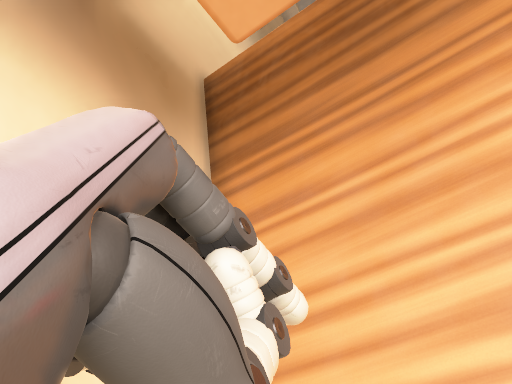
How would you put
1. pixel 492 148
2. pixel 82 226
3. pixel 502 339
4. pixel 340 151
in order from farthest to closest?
pixel 340 151 → pixel 492 148 → pixel 502 339 → pixel 82 226

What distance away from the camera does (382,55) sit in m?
0.575

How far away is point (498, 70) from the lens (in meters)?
0.460

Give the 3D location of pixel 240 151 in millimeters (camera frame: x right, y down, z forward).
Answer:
(-24, -62, 649)

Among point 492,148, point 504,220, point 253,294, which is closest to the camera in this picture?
point 253,294

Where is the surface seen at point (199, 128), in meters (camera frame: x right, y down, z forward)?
(-0.094, -0.106, 0.707)

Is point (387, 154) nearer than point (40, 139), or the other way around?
point (40, 139)

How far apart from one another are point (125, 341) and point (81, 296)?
1.4 centimetres

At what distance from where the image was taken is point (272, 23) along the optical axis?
73.84 inches

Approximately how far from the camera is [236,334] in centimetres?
9.0

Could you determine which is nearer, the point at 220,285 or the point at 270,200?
the point at 220,285

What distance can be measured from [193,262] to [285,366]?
15.22 inches

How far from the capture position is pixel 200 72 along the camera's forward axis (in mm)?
832

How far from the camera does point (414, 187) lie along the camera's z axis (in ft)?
1.470

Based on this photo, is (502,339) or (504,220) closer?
(502,339)

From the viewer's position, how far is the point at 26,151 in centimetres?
7.4

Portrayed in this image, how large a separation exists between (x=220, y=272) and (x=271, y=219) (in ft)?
1.367

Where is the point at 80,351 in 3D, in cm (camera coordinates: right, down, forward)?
(-3.1, 2.8, 7.5)

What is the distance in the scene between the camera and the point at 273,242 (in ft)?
1.711

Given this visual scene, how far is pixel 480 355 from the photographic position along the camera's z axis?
34.0cm

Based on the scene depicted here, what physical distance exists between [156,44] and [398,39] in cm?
39.1

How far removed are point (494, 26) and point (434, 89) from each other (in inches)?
3.90

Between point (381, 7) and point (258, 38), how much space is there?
894 mm
